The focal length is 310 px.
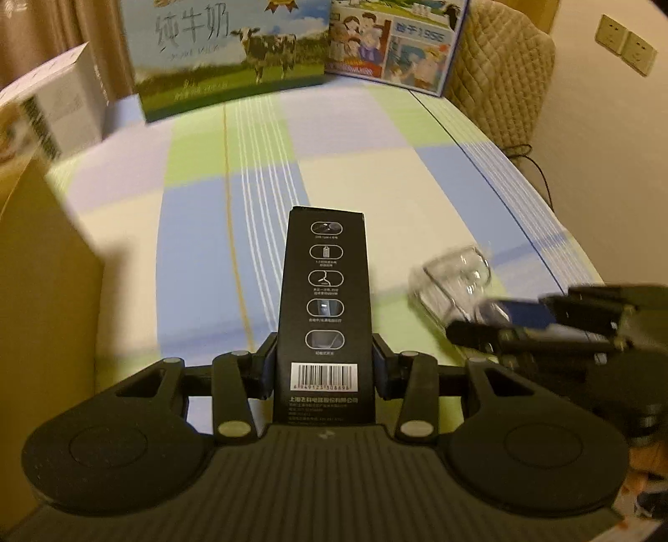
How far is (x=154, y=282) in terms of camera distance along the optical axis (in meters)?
0.225

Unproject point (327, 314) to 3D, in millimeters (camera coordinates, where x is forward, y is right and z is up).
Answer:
(131, 1, -22)

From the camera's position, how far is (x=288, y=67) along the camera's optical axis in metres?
0.373

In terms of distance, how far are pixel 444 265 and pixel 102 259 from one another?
0.293 meters

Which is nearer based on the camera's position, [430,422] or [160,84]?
[430,422]

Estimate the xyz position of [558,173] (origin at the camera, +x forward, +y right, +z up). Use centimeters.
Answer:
(66.7, 65.5, 25.5)

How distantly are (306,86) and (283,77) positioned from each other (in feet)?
0.143

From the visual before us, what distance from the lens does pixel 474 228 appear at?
0.285 metres

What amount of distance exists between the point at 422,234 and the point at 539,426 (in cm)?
23.5

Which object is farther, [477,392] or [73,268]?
[73,268]

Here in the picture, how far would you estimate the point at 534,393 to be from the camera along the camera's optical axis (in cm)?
6.4

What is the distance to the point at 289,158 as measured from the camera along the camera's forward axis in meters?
0.316

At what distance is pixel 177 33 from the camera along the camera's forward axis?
0.860 feet

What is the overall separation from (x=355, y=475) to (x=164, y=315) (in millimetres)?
208

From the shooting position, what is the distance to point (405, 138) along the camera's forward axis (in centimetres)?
35.9

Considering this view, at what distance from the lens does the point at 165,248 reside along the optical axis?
0.798 ft

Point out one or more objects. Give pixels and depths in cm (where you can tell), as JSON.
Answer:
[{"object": "tall black product box", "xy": [323, 292], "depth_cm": 13.7}, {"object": "packet", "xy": [451, 283]}]

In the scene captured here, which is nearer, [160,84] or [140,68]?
[140,68]
